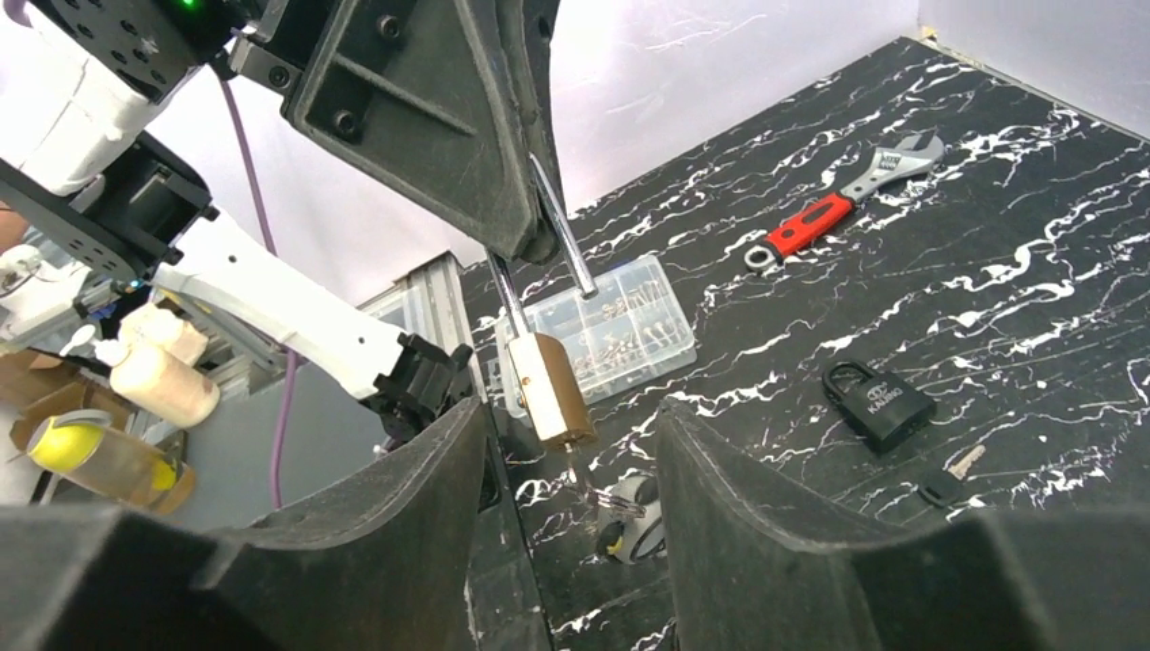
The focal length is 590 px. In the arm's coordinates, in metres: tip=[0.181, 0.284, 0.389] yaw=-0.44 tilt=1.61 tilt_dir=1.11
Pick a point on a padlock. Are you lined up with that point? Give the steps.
Padlock: pixel (551, 393)
Spot straight below the gripper: (568, 406)
Error right in the picture ≈ 0.001 m
Error up in the picture ≈ -0.006 m, after correcting for the viewing angle (in raw pixels, the point is above the landing spot)
Picture right, in the arm's axes = (cos(yaw), sin(yaw)) = (cos(-0.44), sin(-0.44)) = (0.905, -0.426)
Picture up, in the arm's axes = (-sin(yaw), cos(yaw)) = (0.426, 0.905)
Move = error right · picture right + error up · picture up = 0.001 · (0.905, -0.426) + (-0.006) · (0.426, 0.905) = (-0.002, -0.006) m
Target = tip + move = (0.181, 0.284) + (-0.002, -0.006) = (0.179, 0.278) m
Length of the move = √((-0.002)² + (-0.006)²) = 0.006 m
Lined up (within 0.02 m)? 0.006 < 0.02, so yes
